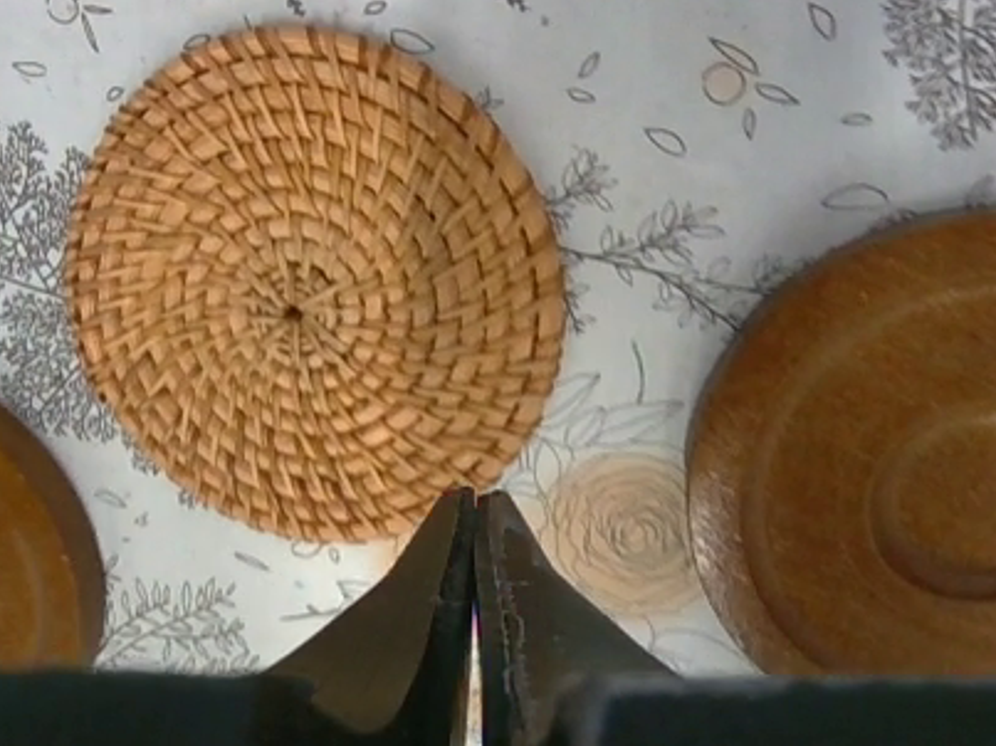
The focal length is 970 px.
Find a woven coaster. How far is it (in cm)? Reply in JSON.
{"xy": [315, 290], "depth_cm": 19.6}
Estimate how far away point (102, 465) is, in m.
0.225
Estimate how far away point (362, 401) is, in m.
0.202
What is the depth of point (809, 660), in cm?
19.6
